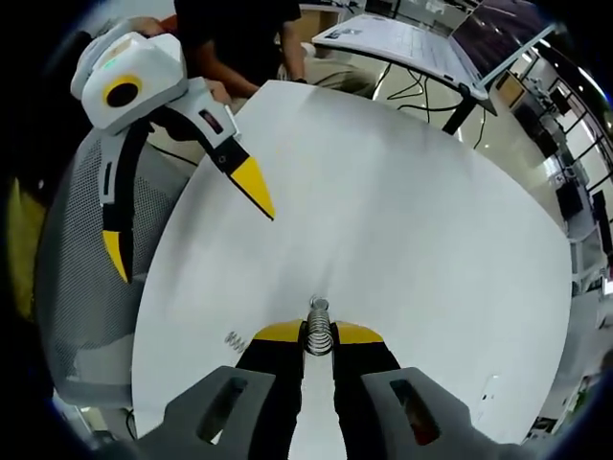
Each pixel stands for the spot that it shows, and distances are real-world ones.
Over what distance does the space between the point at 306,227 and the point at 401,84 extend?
0.83m

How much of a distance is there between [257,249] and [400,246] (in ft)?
0.58

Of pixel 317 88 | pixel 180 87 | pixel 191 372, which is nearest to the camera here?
pixel 180 87

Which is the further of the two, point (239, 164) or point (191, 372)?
point (191, 372)

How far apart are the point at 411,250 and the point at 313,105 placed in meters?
0.29

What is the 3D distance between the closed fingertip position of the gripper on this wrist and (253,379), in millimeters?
79

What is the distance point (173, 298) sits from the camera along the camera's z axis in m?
0.20

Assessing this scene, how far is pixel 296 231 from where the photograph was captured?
0.24m

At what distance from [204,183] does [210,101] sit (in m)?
0.16

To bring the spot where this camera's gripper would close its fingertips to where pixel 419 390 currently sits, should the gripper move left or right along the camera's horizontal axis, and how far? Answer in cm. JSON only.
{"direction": "right", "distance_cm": 2.8}

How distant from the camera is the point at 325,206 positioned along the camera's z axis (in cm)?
25.3

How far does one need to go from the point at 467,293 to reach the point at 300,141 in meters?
0.34

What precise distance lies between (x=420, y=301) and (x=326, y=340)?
0.18m

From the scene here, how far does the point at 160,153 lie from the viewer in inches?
8.43

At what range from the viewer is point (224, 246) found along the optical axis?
0.23 m

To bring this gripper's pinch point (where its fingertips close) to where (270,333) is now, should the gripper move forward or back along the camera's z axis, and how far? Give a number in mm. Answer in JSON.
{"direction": "back", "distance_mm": 37}

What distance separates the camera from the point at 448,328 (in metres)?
0.21

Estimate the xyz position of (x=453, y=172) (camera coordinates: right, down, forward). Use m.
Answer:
(0.247, -0.111, 0.290)

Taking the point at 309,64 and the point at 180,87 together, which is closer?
the point at 180,87

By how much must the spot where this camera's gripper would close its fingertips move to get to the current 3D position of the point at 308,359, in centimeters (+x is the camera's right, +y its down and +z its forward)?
(-1.1, 7.9, 7.1)

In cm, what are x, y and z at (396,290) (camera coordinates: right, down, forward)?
(9.8, 6.9, 22.6)

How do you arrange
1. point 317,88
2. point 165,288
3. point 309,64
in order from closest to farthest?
point 165,288 → point 317,88 → point 309,64

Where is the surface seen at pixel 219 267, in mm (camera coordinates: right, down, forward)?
(-114, 40, 222)

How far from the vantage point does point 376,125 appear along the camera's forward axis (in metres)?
0.31

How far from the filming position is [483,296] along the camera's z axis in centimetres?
22.7

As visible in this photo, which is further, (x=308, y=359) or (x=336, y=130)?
(x=336, y=130)

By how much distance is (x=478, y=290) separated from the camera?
229 mm
